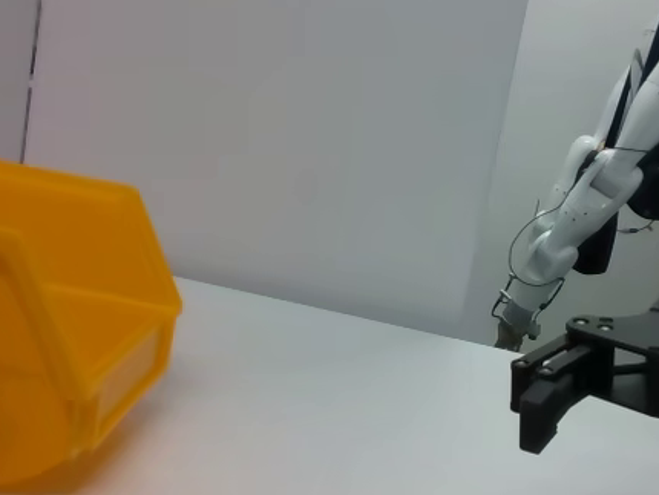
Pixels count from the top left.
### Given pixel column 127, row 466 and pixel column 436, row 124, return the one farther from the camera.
pixel column 436, row 124

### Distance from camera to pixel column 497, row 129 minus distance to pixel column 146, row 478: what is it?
321 mm

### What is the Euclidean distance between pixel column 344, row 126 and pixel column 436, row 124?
78 mm

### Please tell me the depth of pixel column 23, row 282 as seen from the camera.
383 mm

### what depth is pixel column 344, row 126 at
788 mm

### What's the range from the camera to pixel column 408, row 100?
777 mm

